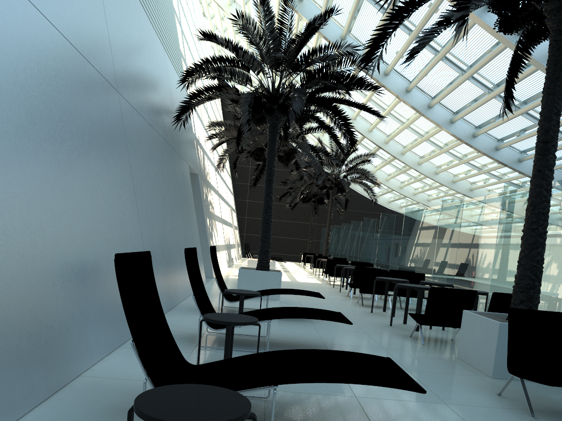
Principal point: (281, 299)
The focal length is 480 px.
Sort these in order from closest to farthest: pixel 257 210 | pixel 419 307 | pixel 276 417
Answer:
1. pixel 276 417
2. pixel 419 307
3. pixel 257 210

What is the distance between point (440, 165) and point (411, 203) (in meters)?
9.75

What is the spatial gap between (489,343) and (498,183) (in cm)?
1741

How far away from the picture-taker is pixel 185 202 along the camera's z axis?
37.7 ft

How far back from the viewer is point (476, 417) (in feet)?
13.2

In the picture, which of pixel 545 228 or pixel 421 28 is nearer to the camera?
pixel 545 228

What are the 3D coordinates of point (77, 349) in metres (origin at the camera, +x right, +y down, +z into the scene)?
(-1.79, 0.44, 4.20)

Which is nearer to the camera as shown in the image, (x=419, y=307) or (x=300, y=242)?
(x=419, y=307)

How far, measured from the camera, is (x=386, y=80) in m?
16.7

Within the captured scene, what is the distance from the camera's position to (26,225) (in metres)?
3.59

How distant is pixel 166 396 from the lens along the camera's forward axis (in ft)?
7.67

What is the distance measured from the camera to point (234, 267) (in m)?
22.5

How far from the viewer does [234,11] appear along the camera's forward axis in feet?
72.0

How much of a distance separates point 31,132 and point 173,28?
1162 cm

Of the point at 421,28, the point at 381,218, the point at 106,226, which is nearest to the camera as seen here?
the point at 106,226

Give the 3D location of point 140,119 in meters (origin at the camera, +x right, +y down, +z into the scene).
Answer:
(-2.32, -2.97, 7.91)

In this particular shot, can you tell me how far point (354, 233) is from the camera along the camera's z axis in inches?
872

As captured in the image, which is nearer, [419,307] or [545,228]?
[545,228]

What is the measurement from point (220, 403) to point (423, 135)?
20136mm

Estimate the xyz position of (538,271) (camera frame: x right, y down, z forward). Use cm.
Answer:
(311, -34, 578)

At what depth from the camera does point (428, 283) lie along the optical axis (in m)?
10.0

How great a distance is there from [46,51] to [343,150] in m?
9.00

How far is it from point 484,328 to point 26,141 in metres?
5.10
